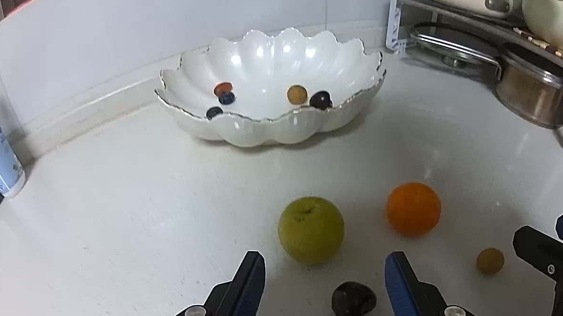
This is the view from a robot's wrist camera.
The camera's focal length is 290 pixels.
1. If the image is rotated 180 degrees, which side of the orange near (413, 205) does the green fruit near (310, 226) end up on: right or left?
Right.
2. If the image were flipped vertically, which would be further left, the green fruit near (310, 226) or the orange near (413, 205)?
The green fruit.
